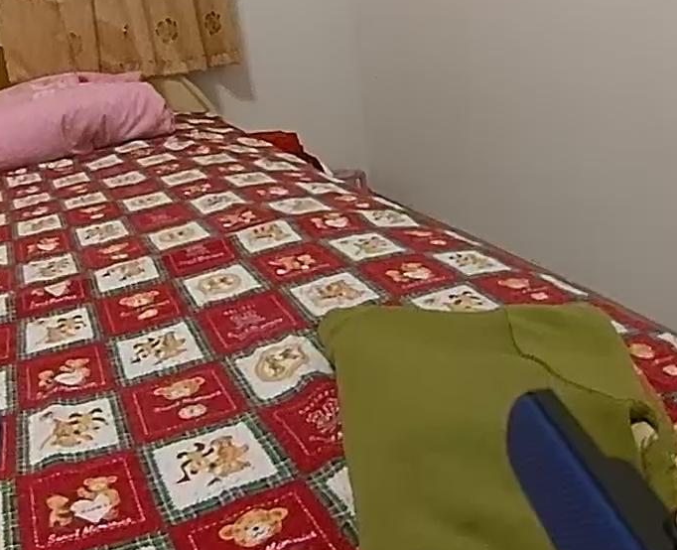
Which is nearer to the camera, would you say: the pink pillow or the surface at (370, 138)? the pink pillow
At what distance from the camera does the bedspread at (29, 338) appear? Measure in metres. 0.6 m
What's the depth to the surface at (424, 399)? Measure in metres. 0.4 m
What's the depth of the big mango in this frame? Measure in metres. not in this picture
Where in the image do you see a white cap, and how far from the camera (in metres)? not visible
